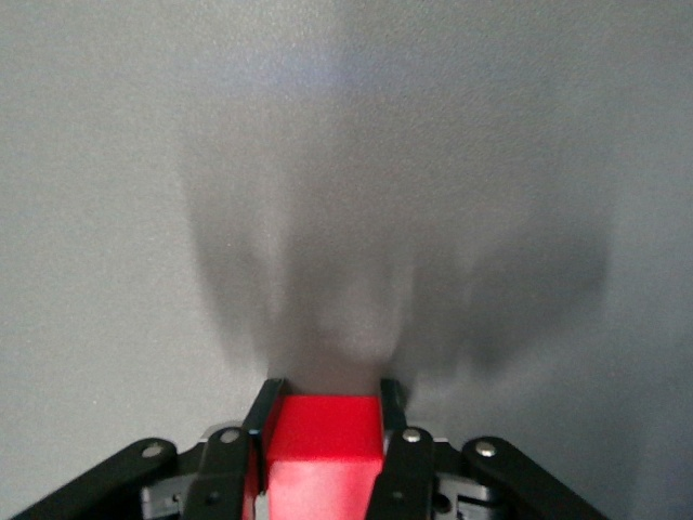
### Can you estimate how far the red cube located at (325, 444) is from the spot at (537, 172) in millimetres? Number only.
110

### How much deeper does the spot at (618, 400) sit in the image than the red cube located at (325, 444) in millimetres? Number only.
27

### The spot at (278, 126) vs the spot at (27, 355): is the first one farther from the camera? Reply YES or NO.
NO

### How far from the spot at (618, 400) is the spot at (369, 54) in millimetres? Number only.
152

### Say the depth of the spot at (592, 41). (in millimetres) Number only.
126

